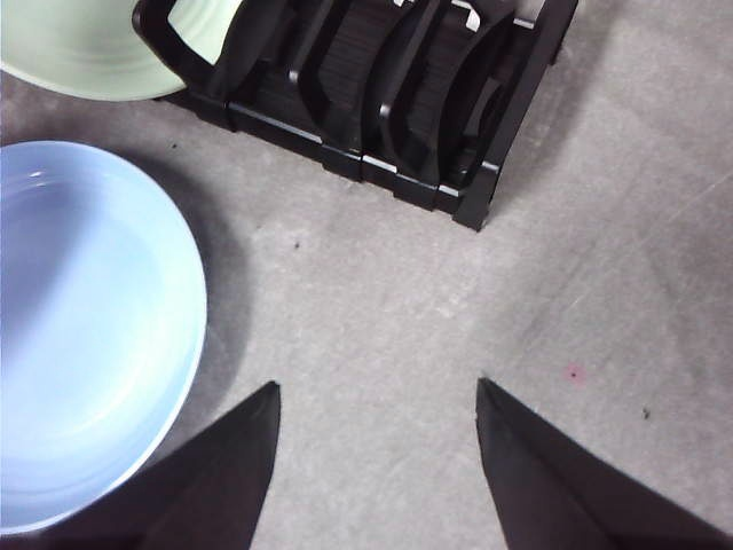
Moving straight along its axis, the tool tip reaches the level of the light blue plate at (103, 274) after 17 centimeters.
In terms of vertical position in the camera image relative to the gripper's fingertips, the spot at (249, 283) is further up.
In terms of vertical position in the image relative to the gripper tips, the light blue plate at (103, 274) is further up.
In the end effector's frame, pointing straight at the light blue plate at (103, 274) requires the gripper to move down.
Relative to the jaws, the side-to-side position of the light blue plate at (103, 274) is 15 centimeters to the left.
